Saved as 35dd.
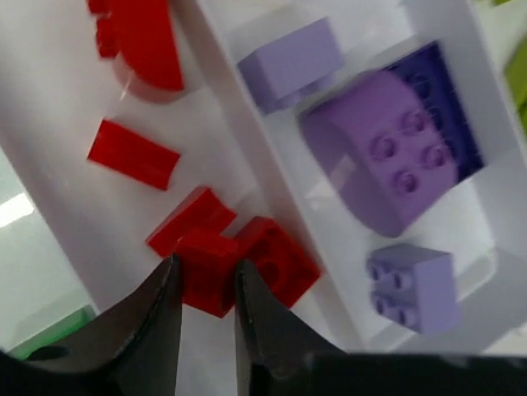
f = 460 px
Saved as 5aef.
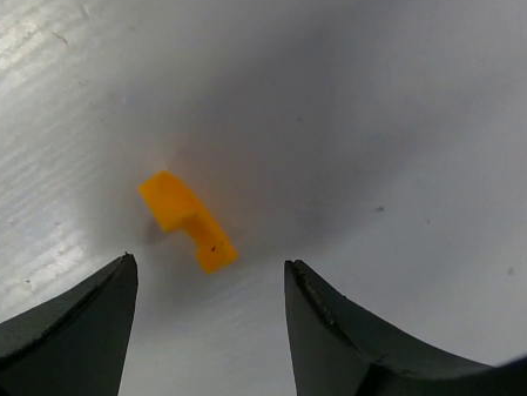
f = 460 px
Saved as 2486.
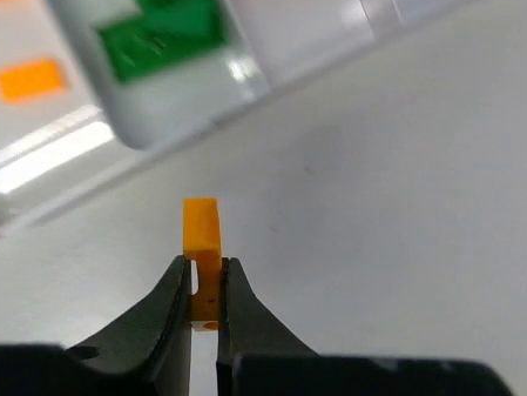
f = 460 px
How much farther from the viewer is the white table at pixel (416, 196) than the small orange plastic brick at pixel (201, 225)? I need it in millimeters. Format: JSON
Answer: {"result_mm": 176}
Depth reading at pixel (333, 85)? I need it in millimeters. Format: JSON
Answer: {"result_mm": 281}
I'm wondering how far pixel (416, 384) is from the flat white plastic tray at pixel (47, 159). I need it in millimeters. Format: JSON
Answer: {"result_mm": 254}
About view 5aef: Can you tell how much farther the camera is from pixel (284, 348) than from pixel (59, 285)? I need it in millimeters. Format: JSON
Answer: {"result_mm": 29}
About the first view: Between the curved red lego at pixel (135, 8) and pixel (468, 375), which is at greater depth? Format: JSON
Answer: {"result": "curved red lego at pixel (135, 8)"}
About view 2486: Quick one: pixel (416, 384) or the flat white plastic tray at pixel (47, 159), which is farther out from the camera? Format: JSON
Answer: {"result": "flat white plastic tray at pixel (47, 159)"}
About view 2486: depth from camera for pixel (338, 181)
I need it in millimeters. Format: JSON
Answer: {"result_mm": 288}
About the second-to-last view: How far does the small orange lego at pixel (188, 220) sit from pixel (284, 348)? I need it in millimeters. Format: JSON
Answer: {"result_mm": 72}
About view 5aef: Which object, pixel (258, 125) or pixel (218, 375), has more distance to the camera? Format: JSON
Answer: {"result": "pixel (218, 375)"}
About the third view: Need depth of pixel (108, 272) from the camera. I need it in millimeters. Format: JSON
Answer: {"result_mm": 265}
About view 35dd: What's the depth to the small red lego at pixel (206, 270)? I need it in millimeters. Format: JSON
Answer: {"result_mm": 147}
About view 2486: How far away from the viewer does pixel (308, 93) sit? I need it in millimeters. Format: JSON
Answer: {"result_mm": 278}
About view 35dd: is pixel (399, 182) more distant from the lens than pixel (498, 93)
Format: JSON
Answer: {"result": false}
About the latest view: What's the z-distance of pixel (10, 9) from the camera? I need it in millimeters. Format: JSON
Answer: {"result_mm": 235}
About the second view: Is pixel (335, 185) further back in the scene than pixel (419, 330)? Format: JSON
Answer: {"result": false}
